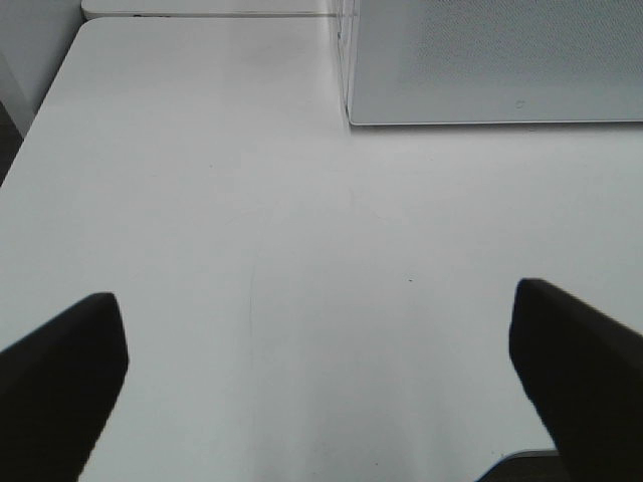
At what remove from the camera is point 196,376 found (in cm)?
36.8

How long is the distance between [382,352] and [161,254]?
20.9cm

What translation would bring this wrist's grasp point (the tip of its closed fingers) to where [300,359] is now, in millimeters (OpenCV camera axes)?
(-14, 75, 256)

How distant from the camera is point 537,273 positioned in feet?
1.409

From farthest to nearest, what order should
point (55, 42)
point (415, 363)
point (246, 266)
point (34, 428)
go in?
point (55, 42) → point (246, 266) → point (415, 363) → point (34, 428)

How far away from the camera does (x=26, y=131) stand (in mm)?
605

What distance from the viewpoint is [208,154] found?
1.706 ft

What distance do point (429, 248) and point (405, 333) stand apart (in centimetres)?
8.9

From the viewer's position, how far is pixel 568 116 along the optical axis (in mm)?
540

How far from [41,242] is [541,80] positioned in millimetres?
499

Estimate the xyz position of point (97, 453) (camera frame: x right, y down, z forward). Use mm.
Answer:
(-148, 156, 334)

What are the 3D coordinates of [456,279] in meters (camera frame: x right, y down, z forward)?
(0.117, 0.052, 0.425)

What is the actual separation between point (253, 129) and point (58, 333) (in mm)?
470

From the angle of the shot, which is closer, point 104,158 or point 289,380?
point 289,380

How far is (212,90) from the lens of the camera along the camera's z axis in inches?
23.26

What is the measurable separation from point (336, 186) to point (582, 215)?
0.767 ft

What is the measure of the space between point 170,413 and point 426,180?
1.027 ft

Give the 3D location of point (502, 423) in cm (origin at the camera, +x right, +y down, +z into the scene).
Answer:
(12.8, 14.3, 35.0)

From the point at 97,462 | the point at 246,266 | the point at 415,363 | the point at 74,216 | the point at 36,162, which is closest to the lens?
the point at 97,462

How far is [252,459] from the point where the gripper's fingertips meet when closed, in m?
0.251

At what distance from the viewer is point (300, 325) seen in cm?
39.5

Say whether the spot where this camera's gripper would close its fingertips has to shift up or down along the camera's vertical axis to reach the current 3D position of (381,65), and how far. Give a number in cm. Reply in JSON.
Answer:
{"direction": "up", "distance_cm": 17.8}

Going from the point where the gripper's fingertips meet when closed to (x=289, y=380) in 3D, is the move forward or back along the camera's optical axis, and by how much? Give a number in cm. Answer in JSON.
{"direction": "forward", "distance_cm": 24.6}

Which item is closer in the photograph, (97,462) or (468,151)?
(97,462)

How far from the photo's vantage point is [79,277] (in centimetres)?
42.2

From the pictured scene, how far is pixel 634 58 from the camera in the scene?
488mm

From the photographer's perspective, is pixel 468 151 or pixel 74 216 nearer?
pixel 74 216
